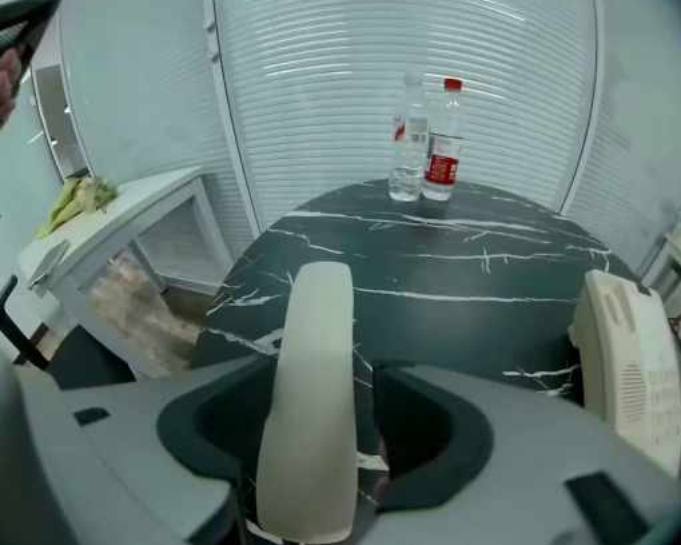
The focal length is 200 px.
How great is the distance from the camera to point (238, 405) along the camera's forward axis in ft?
0.212

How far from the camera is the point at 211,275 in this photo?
0.972 m

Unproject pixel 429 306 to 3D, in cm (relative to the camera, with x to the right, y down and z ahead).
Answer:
(8.6, 3.3, 18.7)

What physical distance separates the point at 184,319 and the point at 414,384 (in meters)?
1.304

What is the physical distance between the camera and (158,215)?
41.3 centimetres

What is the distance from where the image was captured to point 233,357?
0.479 feet

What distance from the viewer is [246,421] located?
69mm

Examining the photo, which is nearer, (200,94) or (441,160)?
(441,160)

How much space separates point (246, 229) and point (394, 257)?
670mm

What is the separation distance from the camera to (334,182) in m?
0.576

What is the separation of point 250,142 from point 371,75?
0.397 meters

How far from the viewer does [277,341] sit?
159 millimetres

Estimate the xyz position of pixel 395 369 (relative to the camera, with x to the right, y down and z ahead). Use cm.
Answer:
(2.4, 4.2, 8.2)

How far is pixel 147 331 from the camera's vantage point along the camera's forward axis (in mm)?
875

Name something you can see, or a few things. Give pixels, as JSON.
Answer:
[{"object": "cream handset", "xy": [309, 390]}]

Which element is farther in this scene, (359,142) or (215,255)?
(215,255)

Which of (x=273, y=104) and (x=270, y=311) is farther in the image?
(x=273, y=104)

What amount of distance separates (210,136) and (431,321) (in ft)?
2.473
